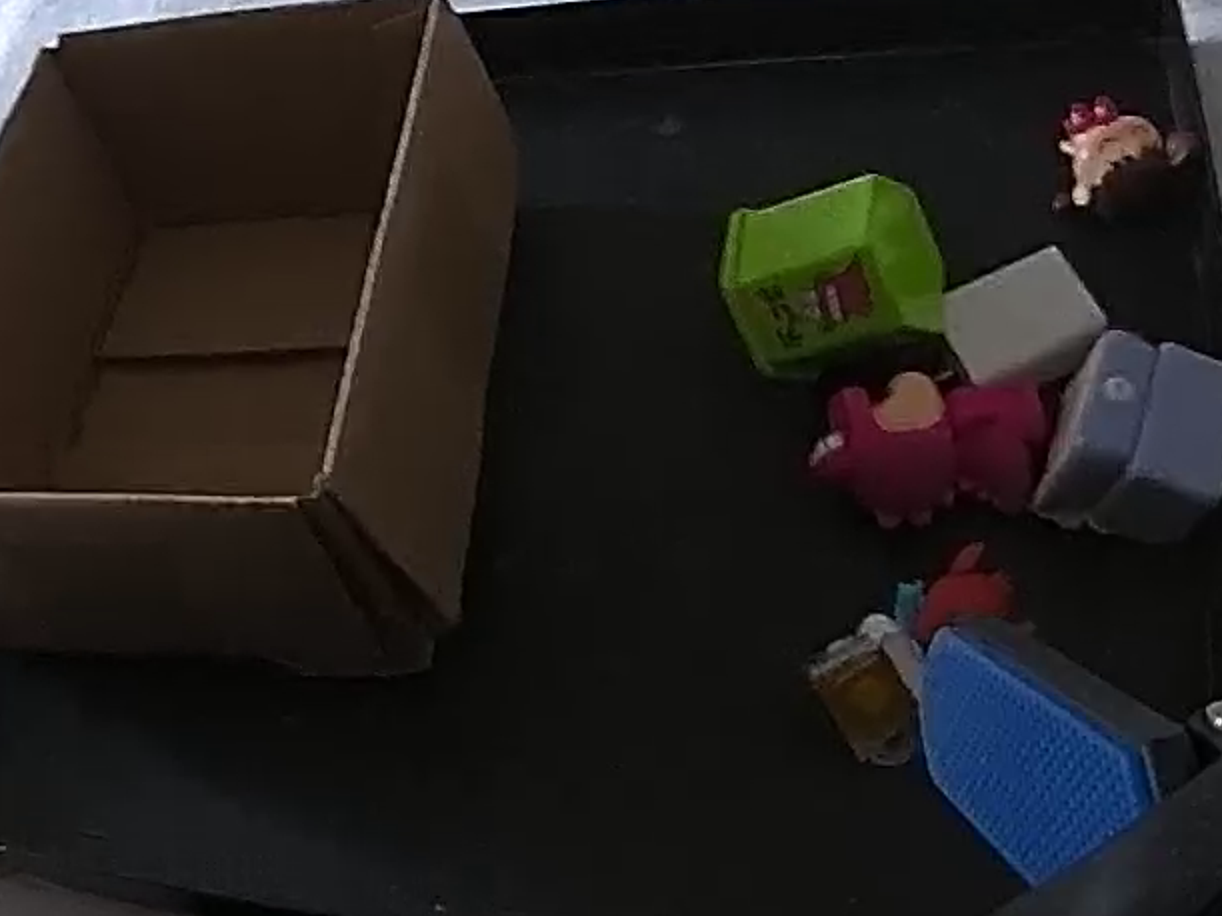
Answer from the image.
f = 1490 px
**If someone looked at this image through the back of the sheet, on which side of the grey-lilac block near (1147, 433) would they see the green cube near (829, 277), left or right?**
right

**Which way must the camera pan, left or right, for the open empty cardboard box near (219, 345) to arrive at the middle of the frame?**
left

